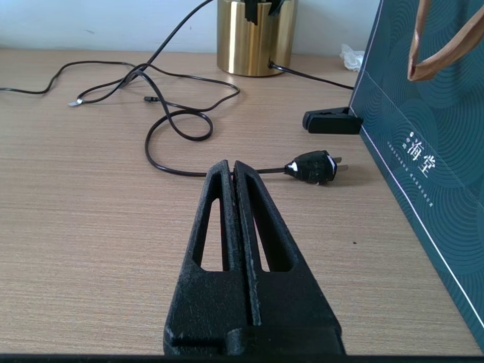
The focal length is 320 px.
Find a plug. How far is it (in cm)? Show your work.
Pixel: (313, 167)
Opposite edges: (311, 152), (319, 184)
Span in the image = √((319 - 311)² + (184 - 152)²) = 33 px
Actual span ≈ 3.1 cm
Distance = focal length · actual span / span in the image = 320 · 3.1 / 33 = 30.1 cm
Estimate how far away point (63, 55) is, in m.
0.570
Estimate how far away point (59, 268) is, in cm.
22.8
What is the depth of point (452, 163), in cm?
22.0
